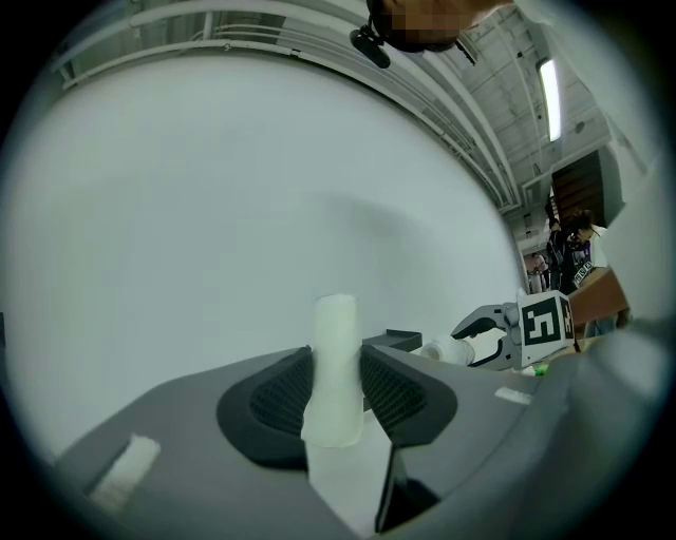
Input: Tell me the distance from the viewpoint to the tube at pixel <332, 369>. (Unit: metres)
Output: Roughly 0.104 metres from the viewpoint.
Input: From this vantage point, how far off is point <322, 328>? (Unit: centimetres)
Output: 11.7 centimetres or so.
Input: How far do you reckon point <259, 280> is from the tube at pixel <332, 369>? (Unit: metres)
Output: Around 0.181 metres, point to point.
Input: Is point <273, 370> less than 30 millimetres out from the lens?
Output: No.
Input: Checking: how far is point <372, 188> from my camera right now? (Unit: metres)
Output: Point <372, 188> sits about 0.409 metres away.
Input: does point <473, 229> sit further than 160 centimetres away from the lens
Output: No.
